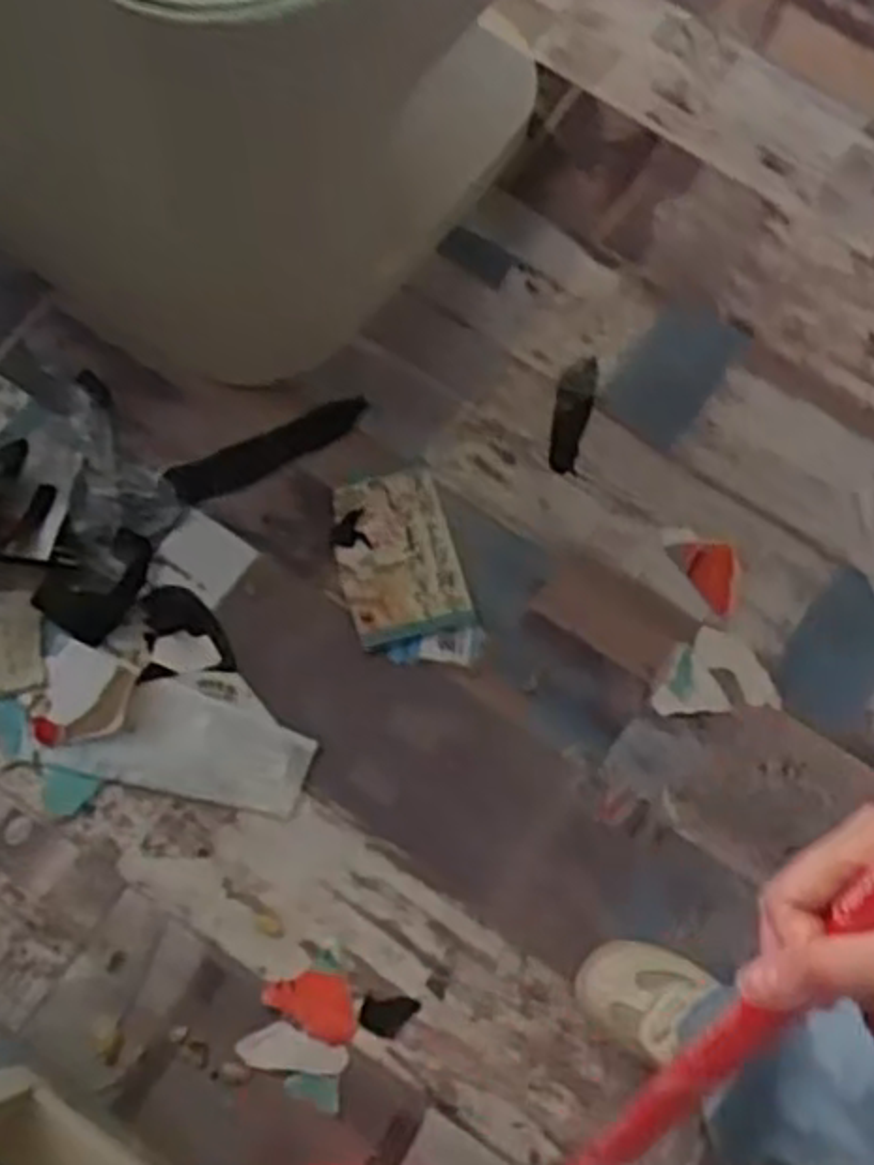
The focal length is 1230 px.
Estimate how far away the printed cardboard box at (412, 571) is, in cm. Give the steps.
Edge pixels: (364, 477), (414, 643)
Actual span ≈ 18.2 cm
Span in pixels = √((414 - 364)² + (643 - 477)²) = 173 px
Depth = focal length · actual span / span in pixels = 1230 · 18.2 / 173 = 129.4 cm
